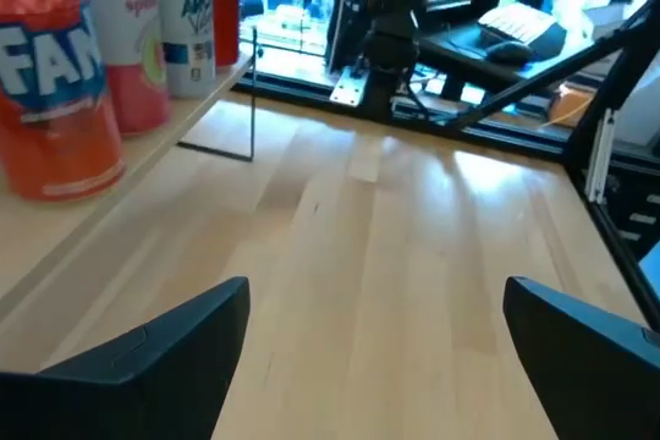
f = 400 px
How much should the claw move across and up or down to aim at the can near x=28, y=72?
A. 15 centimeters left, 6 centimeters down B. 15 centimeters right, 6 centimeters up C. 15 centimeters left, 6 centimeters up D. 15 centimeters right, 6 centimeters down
C.
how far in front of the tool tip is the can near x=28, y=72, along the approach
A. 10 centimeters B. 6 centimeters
A.
